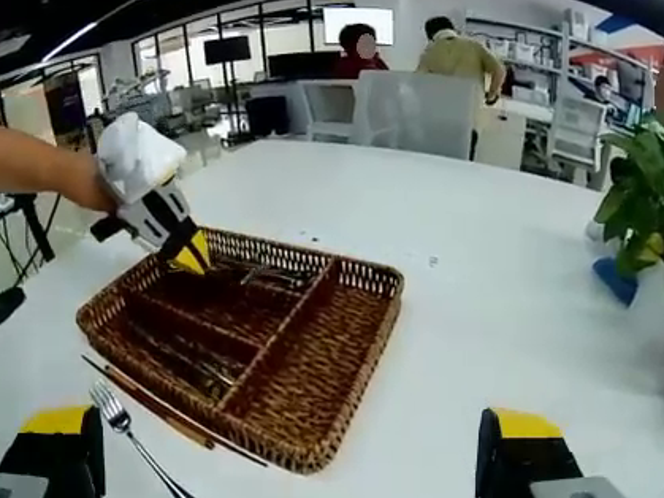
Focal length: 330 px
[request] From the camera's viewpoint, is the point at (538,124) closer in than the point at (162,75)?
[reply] Yes
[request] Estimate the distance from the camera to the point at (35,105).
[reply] ~4.00 m
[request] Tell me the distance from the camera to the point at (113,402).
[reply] ~0.29 m
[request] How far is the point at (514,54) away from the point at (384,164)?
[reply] ~4.49 m
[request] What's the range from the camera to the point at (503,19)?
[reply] ~3.51 m
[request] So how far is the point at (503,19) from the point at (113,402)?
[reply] ~5.49 m
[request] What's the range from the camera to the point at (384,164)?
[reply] ~1.01 m
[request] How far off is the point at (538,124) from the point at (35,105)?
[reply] ~7.66 m
